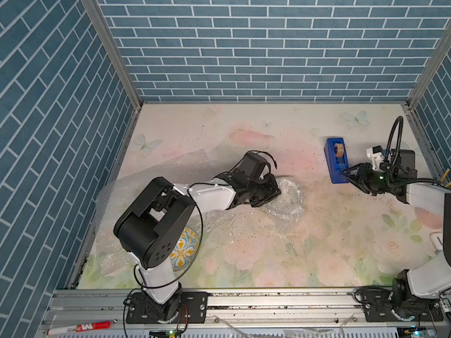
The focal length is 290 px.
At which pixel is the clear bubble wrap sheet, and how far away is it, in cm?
(109, 263), 82.4 cm
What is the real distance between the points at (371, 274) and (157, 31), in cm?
103.1
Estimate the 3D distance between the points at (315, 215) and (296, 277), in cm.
19.3
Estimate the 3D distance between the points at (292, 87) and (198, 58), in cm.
40.2
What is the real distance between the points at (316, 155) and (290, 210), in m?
0.28
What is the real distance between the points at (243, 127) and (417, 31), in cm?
72.0
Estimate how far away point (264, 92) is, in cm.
124.1
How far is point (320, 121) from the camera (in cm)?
117.8
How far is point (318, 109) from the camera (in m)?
1.23
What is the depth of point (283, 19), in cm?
98.3
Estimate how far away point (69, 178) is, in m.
0.83
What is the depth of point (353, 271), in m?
0.82
